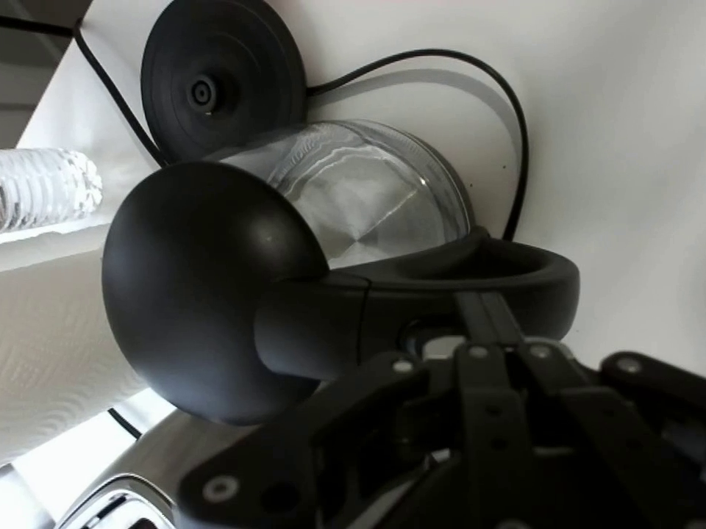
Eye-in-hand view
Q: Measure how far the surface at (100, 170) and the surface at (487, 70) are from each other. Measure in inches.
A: 14.8 in
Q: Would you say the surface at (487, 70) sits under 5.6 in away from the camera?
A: no
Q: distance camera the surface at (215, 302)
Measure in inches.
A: 8.4 in
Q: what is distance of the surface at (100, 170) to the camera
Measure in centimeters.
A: 52.6 cm
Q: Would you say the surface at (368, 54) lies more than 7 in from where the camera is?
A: yes
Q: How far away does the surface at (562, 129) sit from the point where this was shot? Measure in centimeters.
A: 33.0 cm
